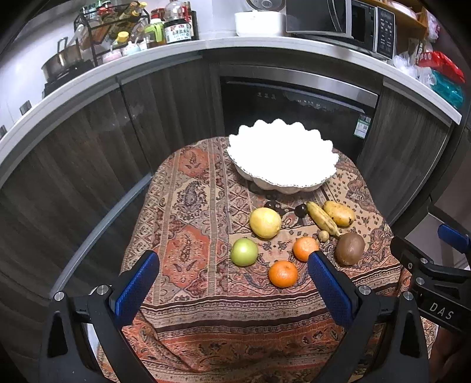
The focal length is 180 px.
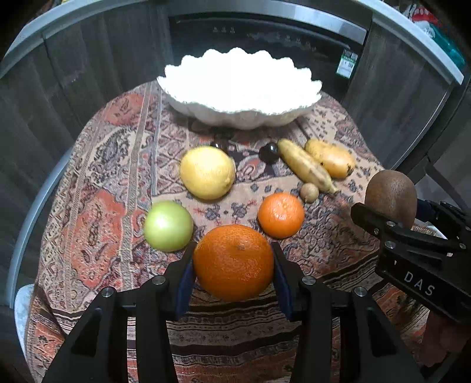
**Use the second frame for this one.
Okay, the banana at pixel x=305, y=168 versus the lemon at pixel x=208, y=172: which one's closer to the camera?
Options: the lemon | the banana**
the lemon

